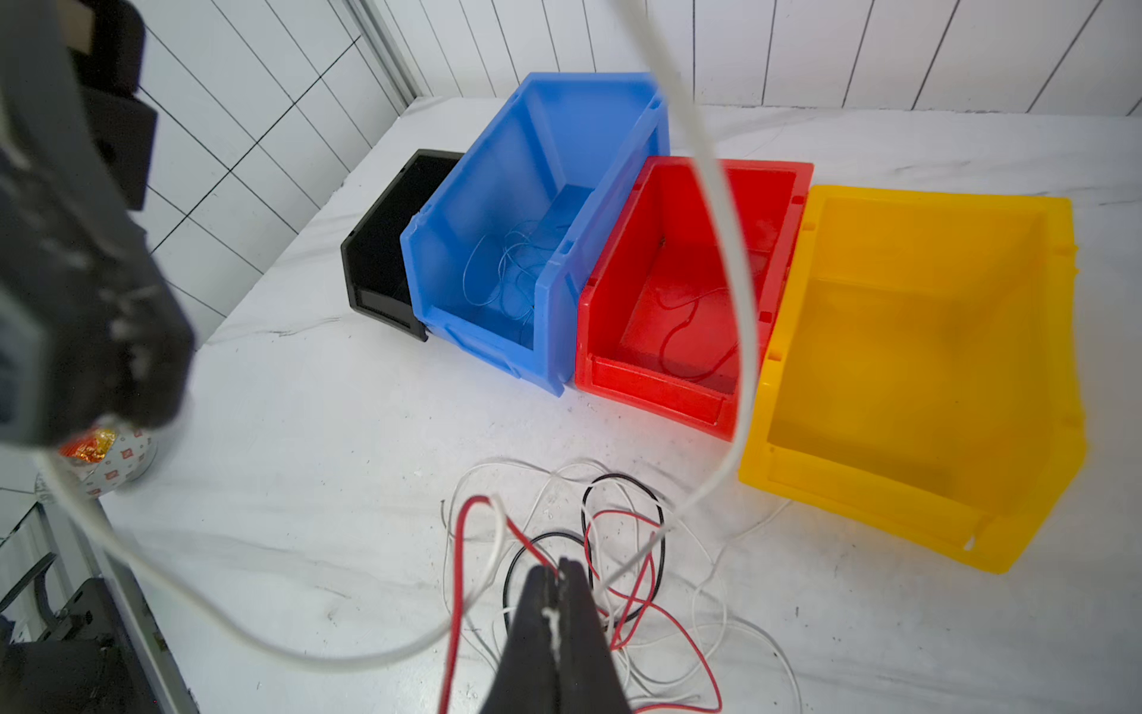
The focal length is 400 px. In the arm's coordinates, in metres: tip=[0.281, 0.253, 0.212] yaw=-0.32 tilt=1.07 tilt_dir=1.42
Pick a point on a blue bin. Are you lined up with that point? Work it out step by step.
Blue bin: at (505, 239)
Going straight down, the gripper lands at: (646, 619)
Error right in the picture ≈ -0.104 m
Error up in the picture ≈ 0.310 m
Picture right, in the arm's axes = (cos(yaw), sin(yaw)) = (cos(-0.32), sin(-0.32)) = (0.949, -0.315)
Picture up, in the arm's axes = (-sin(yaw), cos(yaw)) = (0.315, 0.949)
Move = error right * picture right + error up * picture up = -0.104 * (0.949, -0.315) + 0.310 * (0.315, 0.949) = (-0.001, 0.327) m
New position = tip + move = (0.281, 0.253) + (-0.001, 0.327) = (0.280, 0.580) m
Length of the move = sqrt((-0.001)^2 + 0.327^2) = 0.327 m
Lined up (within 0.02 m)? 0.327 >= 0.02, so no
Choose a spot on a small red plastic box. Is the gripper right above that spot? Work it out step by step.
Small red plastic box: at (648, 269)
Going straight down, the gripper lands at: (646, 619)
Error right in the picture ≈ 0.033 m
Error up in the picture ≈ 0.253 m
Picture right, in the arm's axes = (cos(yaw), sin(yaw)) = (cos(-0.32), sin(-0.32)) = (0.949, -0.315)
Picture up, in the arm's axes = (-sin(yaw), cos(yaw)) = (0.315, 0.949)
Move = error right * picture right + error up * picture up = 0.033 * (0.949, -0.315) + 0.253 * (0.315, 0.949) = (0.111, 0.230) m
New position = tip + move = (0.281, 0.253) + (0.111, 0.230) = (0.392, 0.483) m
Length of the move = sqrt(0.111^2 + 0.230^2) = 0.255 m
Lined up (within 0.02 m)? 0.255 >= 0.02, so no
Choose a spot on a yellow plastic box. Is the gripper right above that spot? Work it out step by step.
Yellow plastic box: at (918, 410)
Going straight down, the gripper lands at: (646, 619)
Error right in the picture ≈ 0.184 m
Error up in the picture ≈ 0.106 m
Picture right, in the arm's axes = (cos(yaw), sin(yaw)) = (cos(-0.32), sin(-0.32)) = (0.949, -0.315)
Picture up, in the arm's axes = (-sin(yaw), cos(yaw)) = (0.315, 0.949)
Move = error right * picture right + error up * picture up = 0.184 * (0.949, -0.315) + 0.106 * (0.315, 0.949) = (0.208, 0.043) m
New position = tip + move = (0.281, 0.253) + (0.208, 0.043) = (0.489, 0.296) m
Length of the move = sqrt(0.208^2 + 0.043^2) = 0.212 m
Lined up (within 0.02 m)? 0.212 >= 0.02, so no
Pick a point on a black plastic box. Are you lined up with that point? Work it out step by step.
Black plastic box: at (370, 254)
Going straight down, the gripper lands at: (646, 619)
Error right in the picture ≈ -0.252 m
Error up in the picture ≈ 0.313 m
Picture right, in the arm's axes = (cos(yaw), sin(yaw)) = (cos(-0.32), sin(-0.32)) = (0.949, -0.315)
Picture up, in the arm's axes = (-sin(yaw), cos(yaw)) = (0.315, 0.949)
Move = error right * picture right + error up * picture up = -0.252 * (0.949, -0.315) + 0.313 * (0.315, 0.949) = (-0.141, 0.376) m
New position = tip + move = (0.281, 0.253) + (-0.141, 0.376) = (0.140, 0.629) m
Length of the move = sqrt((-0.141)^2 + 0.376^2) = 0.402 m
Lined up (within 0.02 m)? 0.402 >= 0.02, so no
